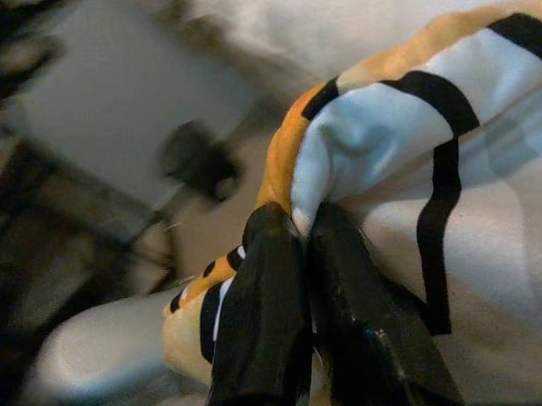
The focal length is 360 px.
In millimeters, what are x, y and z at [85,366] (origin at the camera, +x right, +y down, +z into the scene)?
(-144, 127, 277)

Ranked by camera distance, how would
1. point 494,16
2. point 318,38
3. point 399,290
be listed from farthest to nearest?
point 318,38
point 494,16
point 399,290

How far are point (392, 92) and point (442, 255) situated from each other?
0.04 meters

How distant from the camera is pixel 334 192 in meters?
0.09

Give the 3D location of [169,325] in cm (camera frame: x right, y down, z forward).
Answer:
(-3.5, 4.3, 12.3)

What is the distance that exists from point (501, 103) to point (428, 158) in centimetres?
1.9

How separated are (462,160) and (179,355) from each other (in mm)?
104

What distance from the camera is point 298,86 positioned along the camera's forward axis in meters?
0.46

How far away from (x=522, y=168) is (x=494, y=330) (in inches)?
1.49

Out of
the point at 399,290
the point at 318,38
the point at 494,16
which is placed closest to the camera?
the point at 399,290

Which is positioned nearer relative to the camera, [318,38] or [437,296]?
[437,296]

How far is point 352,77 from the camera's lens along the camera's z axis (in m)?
0.09

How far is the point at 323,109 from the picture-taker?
81mm

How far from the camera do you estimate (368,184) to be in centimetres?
8.9

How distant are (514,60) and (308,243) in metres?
0.06

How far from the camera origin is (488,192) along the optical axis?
0.268 ft

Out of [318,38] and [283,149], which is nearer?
[283,149]

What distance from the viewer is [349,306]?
62 mm

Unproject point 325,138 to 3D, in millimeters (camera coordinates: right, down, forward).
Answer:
(13, -15, 82)

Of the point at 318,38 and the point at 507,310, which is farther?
the point at 318,38

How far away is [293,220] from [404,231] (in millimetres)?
27

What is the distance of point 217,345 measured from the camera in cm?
6.1

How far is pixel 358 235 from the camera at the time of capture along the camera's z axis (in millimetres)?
78
